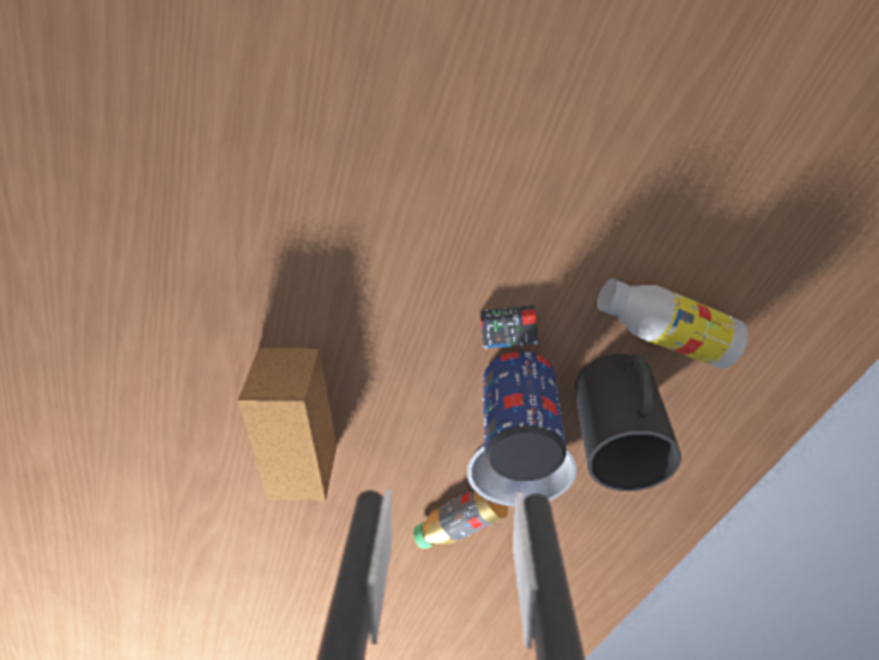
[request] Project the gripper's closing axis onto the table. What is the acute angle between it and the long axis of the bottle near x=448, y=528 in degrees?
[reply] 41°
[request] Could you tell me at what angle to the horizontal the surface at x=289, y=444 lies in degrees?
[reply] 0°
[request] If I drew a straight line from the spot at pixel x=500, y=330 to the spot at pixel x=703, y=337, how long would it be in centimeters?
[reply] 18.0cm
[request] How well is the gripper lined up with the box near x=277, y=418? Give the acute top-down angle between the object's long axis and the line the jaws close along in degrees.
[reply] 89°
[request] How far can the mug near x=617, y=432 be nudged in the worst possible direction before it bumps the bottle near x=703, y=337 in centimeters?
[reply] 1.7cm
